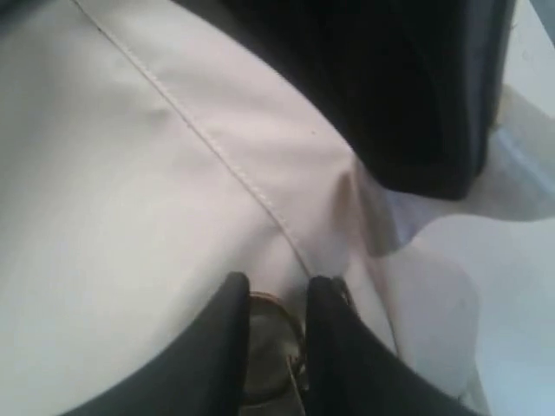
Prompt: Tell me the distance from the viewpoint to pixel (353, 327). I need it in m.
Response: 0.087 meters.

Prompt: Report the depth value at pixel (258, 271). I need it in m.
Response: It's roughly 0.123 meters from the lens.

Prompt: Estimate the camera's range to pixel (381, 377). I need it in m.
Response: 0.071 meters or so.

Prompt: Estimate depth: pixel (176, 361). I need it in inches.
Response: The camera is 2.9 inches from pixel (176, 361).

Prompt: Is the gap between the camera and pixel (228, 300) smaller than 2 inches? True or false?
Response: False

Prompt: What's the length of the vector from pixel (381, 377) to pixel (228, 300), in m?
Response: Straight line: 0.041 meters.

